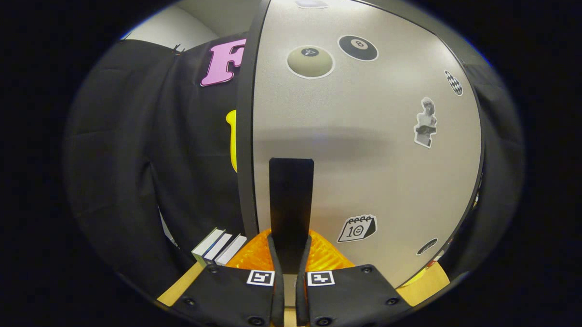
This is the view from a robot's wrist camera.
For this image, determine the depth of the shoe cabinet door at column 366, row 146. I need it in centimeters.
Approximately 13.2cm.

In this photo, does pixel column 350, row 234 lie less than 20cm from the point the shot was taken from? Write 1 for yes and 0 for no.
1

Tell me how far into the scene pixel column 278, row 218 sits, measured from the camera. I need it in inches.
Approximately 4.2in.

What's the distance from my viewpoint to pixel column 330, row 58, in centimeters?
Approximately 12.0cm.

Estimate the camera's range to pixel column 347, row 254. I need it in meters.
Approximately 0.157m.

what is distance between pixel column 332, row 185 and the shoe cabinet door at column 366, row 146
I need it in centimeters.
Approximately 5.2cm.

